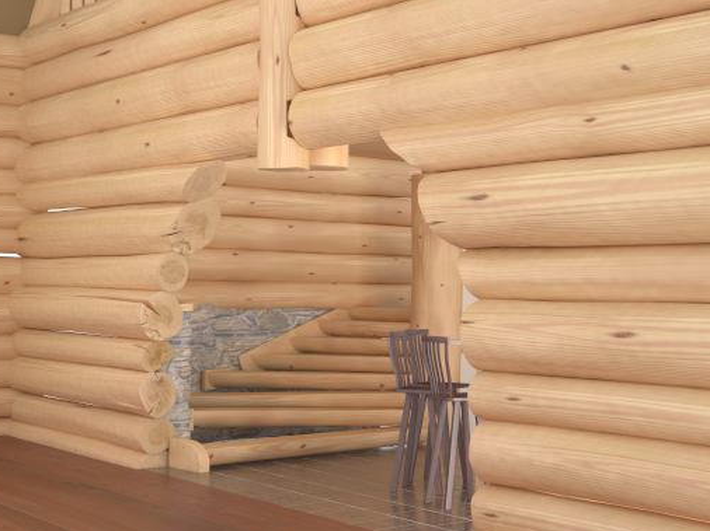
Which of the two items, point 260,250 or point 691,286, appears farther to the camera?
point 260,250

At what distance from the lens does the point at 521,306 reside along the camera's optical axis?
7.51 m

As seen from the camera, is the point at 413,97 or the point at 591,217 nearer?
the point at 591,217

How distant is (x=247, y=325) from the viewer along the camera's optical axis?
44.5ft

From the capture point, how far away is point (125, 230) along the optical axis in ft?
38.6

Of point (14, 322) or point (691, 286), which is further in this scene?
point (14, 322)

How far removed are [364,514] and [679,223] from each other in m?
3.75

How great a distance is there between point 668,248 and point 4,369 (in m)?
9.04

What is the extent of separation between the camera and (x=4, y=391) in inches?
543

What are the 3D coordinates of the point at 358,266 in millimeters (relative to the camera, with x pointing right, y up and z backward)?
(42, -18, -14289)

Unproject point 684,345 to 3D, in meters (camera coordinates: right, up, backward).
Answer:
(1.71, -0.42, -6.42)

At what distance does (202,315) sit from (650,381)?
23.5 ft

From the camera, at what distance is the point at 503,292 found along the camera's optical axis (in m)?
7.74

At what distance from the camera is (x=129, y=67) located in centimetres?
1189

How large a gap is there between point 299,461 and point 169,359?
5.29 feet

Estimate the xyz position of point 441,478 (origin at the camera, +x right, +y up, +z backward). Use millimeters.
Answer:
(703, -1738, -10077)

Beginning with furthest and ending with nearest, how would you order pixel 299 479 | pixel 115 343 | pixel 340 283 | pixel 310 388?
1. pixel 340 283
2. pixel 310 388
3. pixel 115 343
4. pixel 299 479

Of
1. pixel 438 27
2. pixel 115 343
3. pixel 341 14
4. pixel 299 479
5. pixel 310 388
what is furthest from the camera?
pixel 310 388

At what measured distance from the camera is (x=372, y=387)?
1329 centimetres

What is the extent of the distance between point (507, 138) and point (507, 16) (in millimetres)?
743

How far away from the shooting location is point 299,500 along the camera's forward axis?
974cm

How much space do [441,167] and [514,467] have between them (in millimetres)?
2070

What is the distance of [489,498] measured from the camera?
766 cm
